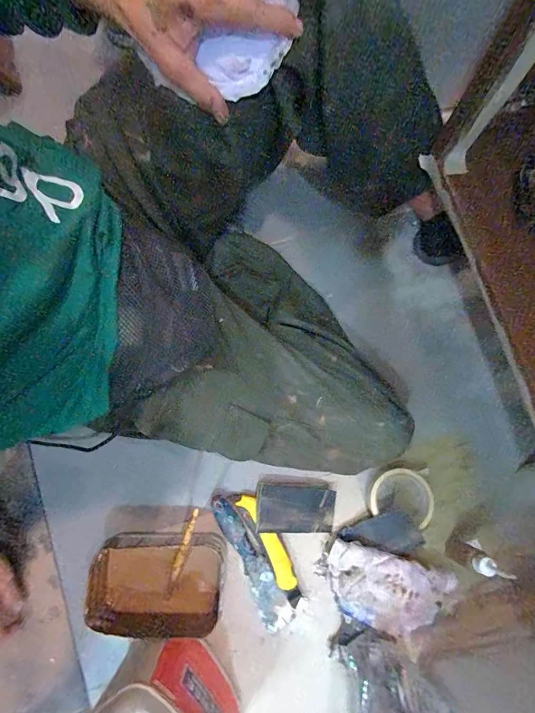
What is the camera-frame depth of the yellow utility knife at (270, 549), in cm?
54.7
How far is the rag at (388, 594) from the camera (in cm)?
53.0
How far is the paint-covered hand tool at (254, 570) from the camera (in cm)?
54.4
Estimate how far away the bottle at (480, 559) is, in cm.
50.4
